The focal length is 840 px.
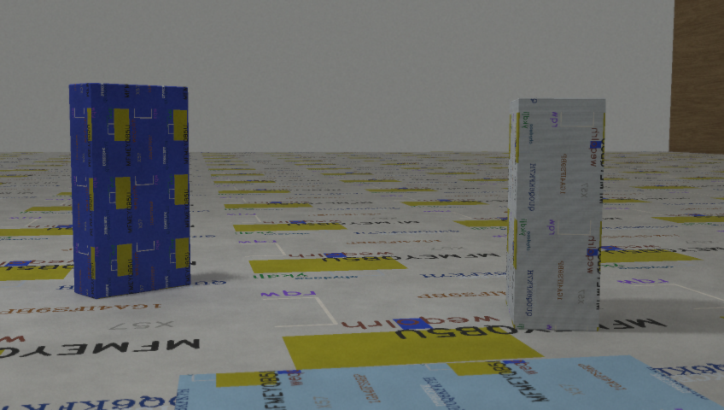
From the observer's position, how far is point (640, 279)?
31.87 inches

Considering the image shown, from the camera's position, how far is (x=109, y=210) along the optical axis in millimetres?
707

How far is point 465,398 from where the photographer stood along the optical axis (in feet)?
1.246

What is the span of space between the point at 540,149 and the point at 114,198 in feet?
1.174

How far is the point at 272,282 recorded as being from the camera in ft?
2.581

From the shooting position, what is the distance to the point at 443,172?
276.5 cm

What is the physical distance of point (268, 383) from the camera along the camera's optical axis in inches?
15.79

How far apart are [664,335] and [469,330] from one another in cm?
13.7

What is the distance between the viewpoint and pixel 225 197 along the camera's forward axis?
172.3 centimetres

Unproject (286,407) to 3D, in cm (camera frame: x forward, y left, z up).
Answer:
(36.7, 3.3, -8.9)

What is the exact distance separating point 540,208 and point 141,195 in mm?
345

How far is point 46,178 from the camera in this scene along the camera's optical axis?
2.343 m

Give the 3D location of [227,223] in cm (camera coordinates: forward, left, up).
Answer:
(126.5, 20.3, -2.8)

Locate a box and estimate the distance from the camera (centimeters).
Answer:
[129, 188], 71.9 centimeters

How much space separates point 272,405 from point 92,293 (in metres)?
0.387

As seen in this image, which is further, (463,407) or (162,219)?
(162,219)

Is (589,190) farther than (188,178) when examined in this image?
No

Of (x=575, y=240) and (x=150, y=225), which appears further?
(x=150, y=225)
